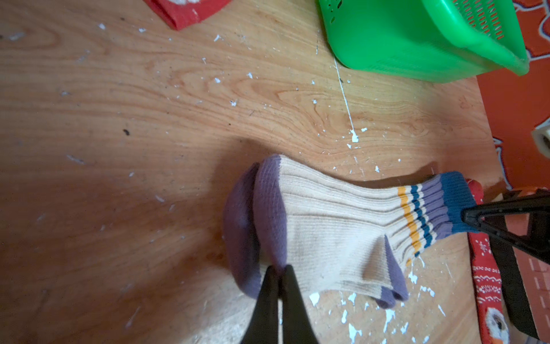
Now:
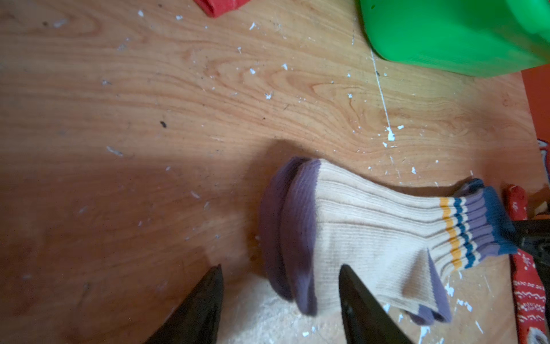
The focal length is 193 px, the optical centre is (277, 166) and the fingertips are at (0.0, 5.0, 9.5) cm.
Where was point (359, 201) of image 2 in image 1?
[321, 194]
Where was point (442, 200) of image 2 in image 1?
[399, 189]
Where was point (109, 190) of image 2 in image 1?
[70, 197]
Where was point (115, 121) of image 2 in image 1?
[75, 130]
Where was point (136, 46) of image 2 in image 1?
[98, 57]
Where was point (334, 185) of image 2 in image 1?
[296, 179]
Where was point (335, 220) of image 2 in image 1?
[299, 213]
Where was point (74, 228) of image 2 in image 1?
[32, 235]
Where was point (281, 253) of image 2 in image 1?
[246, 247]
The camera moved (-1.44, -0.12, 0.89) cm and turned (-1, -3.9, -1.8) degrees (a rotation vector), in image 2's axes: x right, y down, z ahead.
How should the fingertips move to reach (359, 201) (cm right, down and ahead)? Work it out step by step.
In image 1: (321, 194)
Lens distortion: small
Without the rotation = (321, 194) rotated by (1, 3.9, 1.8) degrees = (334, 193)
Disparity in x = 334 - 359 = -25 px
Pixels from centre = 334 - 277 = 57 px
Depth = (focal length × move right - pixels from centre × move ahead) / disparity = (193 × (-1.44) - 57 × 0.89) / (-25) = (-277.92 - 50.73) / (-25) = -328.65 / (-25) = 13.1 cm
Right of the camera ≈ 5.6 cm
Down from the camera ≈ 2.2 cm
Offset = (right, down, depth) - fingertips = (5.6, 2.2, 13.1) - (0.0, 5.0, 9.5) = (5.6, -2.8, 3.6) cm
Between the fingers? no
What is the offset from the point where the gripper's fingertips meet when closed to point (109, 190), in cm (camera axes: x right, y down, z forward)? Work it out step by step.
In image 1: (70, 197)
Lens distortion: small
Without the rotation = (70, 197) rotated by (1, 3.9, 1.8) degrees = (96, 186)
Disparity in x = 96 - 109 = -13 px
Pixels from centre = 96 - 277 = -181 px
Depth = (focal length × move right - pixels from centre × move ahead) / disparity = (193 × (-1.44) - (-181) × 0.89) / (-13) = (-277.92 - (-161.09)) / (-13) = -116.83 / (-13) = 9.0 cm
Right of the camera = (x - centre x) × depth / focal length = (109 - 277) × 9.0 / 193 = -7.8 cm
Down from the camera = (y - centre y) × depth / focal length = (190 - 166) × 9.0 / 193 = 1.1 cm
Offset = (right, down, depth) - fingertips = (-7.8, 1.1, 9.0) - (0.0, 5.0, 9.5) = (-7.8, -3.9, -0.5) cm
Between the fingers? no
